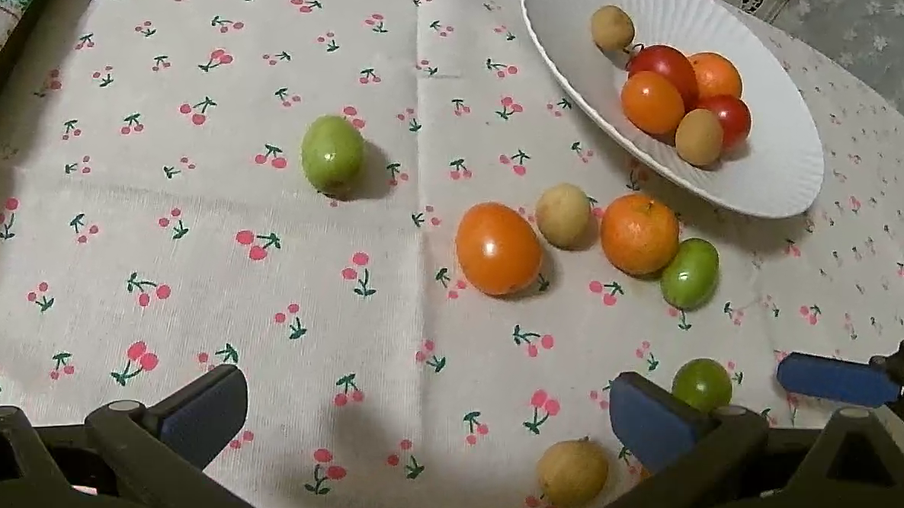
[INFO] distance from camera to the white plate: 27.8 cm
[INFO] the red tomato @ 732,112 distance from lens: 26.9 cm
[INFO] estimated 3D distance, the white plate @ 774,177 to the tan-yellow round fruit @ 570,469: 21.0 cm
[INFO] the orange tomato @ 498,249 physical width: 3.2 cm
